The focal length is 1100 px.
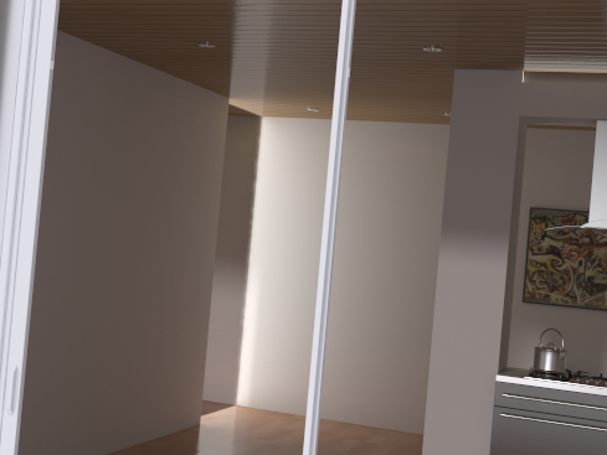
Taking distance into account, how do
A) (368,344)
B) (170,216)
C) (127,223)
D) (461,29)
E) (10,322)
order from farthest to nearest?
(368,344) > (170,216) > (127,223) > (461,29) > (10,322)

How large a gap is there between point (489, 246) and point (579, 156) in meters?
3.06

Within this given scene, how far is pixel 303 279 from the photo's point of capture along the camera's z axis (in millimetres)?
10091

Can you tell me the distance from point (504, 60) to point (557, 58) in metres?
0.30

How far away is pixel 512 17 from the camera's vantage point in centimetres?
522

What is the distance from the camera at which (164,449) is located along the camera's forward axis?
25.8ft

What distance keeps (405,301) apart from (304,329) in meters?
0.96

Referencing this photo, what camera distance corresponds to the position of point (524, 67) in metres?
6.55

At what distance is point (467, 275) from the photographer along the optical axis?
6.71 m

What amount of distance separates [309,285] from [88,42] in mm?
3958

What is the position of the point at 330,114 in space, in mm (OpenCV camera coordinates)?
(234, -989, 9689)

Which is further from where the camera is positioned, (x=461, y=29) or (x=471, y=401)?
(x=471, y=401)

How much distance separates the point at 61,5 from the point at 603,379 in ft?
12.3

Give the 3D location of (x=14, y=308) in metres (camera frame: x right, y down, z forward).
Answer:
(-1.00, 0.28, 3.74)

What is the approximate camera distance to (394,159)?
9.88 metres

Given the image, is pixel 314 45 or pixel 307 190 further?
pixel 307 190

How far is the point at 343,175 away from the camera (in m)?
10.0

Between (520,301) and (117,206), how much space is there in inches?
151

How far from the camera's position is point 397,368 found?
9803 millimetres

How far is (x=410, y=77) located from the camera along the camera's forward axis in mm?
7246

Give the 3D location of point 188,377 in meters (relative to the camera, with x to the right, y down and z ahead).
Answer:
(-0.92, 1.19, 8.72)

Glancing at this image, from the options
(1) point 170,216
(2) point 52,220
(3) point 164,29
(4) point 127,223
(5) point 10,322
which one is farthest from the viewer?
(1) point 170,216
